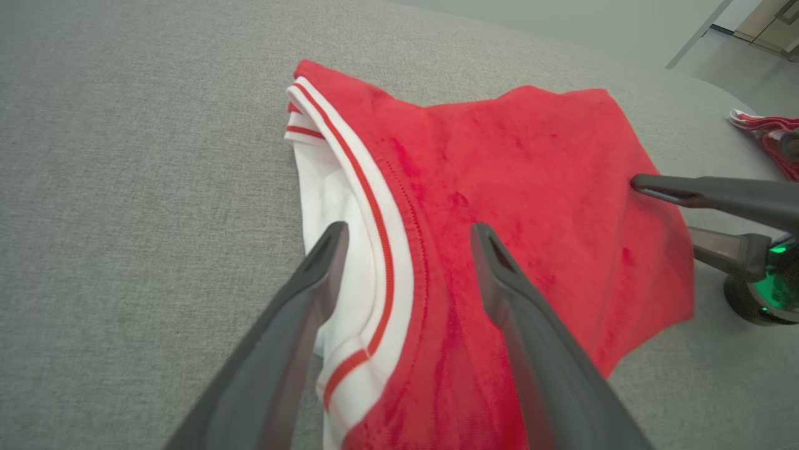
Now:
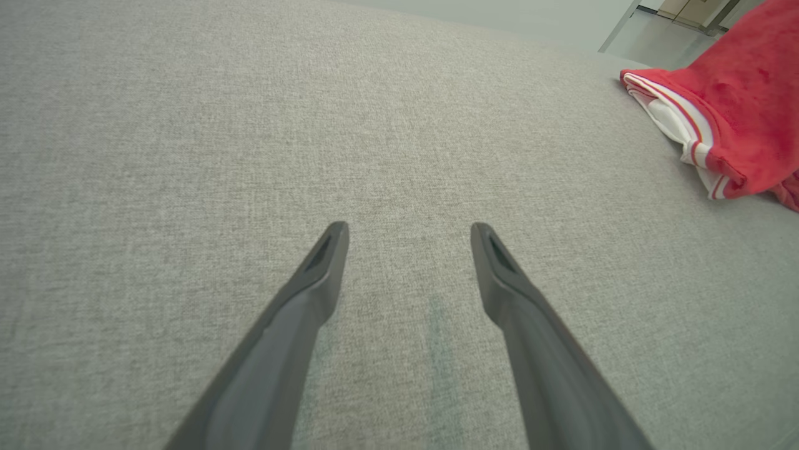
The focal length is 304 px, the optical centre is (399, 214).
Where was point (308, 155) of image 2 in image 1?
hidden
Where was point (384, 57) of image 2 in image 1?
[471, 59]
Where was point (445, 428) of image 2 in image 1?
hidden
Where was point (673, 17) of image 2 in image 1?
[751, 40]
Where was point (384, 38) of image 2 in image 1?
[470, 44]
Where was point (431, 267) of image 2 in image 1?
hidden
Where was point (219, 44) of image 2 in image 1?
[343, 40]
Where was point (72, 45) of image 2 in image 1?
[237, 32]
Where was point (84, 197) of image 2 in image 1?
[265, 141]
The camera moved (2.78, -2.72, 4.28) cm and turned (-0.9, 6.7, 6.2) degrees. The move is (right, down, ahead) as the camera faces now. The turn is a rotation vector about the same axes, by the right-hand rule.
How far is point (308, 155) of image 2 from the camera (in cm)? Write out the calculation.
In image 1: hidden, so can't triangulate
Estimated depth ≈ 15.3 cm
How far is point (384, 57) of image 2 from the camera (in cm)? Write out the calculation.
In image 1: (471, 59)
Lens distortion: small
Without the rotation = (471, 59) rotated by (0.9, -6.7, -6.2) degrees = (418, 51)
Disparity in x = 418 - 384 = 34 px
Pixels from centre = 418 - 399 = 19 px
Depth = (focal length × move right - pixels from centre × move ahead) / disparity = (304 × 2.78 - 19 × 4.28) / 34 = (845.12 - 81.32) / 34 = 763.8 / 34 = 22.5 cm
